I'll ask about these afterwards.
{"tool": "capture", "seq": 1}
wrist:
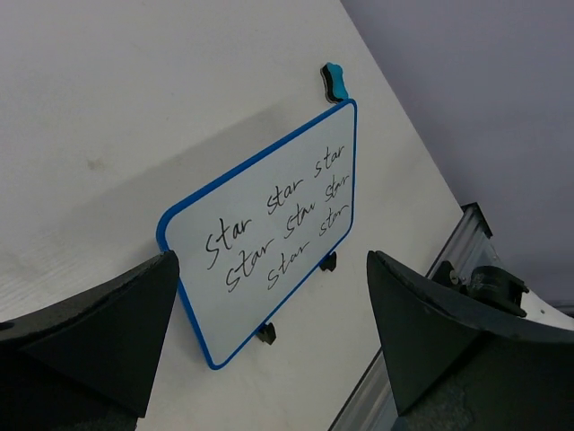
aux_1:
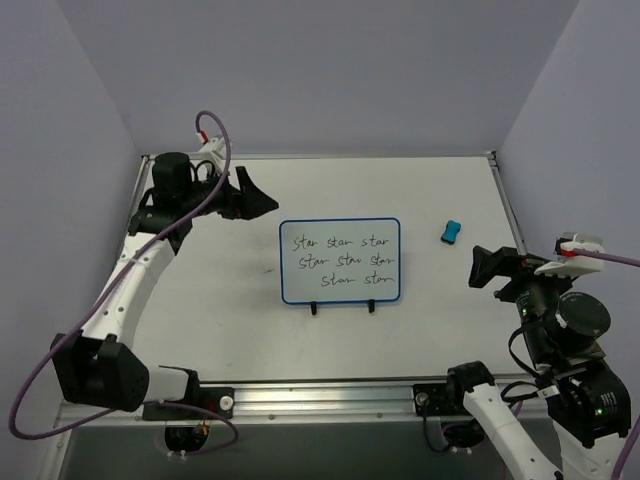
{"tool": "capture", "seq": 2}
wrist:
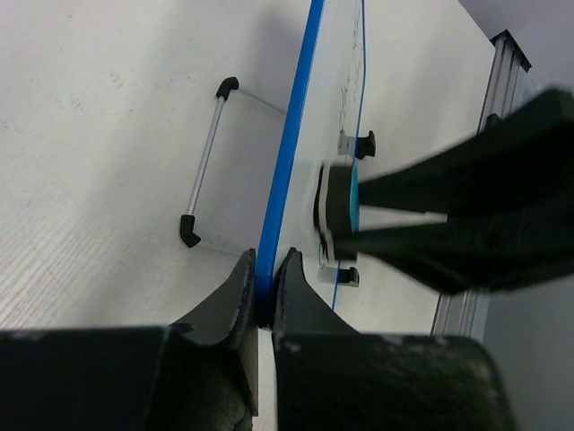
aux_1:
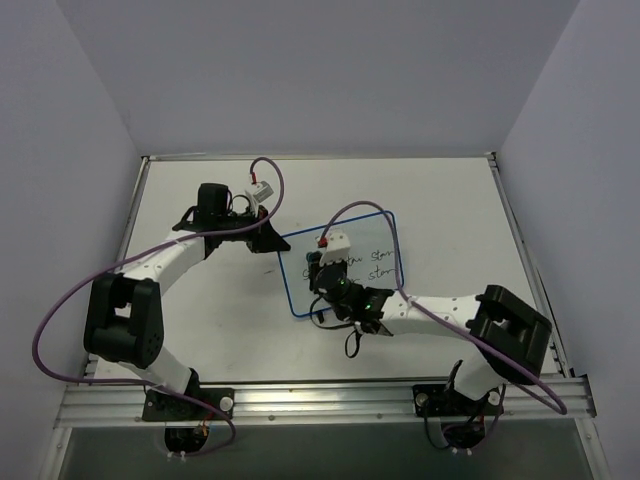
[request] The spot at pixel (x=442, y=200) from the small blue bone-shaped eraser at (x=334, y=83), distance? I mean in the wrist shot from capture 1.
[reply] 14.2 inches
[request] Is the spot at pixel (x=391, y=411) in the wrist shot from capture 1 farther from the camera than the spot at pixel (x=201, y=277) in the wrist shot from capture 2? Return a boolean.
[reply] True
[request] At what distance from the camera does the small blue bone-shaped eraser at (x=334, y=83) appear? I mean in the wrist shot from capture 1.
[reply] 24.8 inches
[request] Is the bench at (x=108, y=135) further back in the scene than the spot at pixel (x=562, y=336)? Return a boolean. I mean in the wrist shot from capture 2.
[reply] False
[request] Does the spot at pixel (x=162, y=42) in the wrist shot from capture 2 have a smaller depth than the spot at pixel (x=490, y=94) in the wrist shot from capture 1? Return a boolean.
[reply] True
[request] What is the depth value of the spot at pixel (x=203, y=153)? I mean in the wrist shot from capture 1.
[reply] 18.1 inches
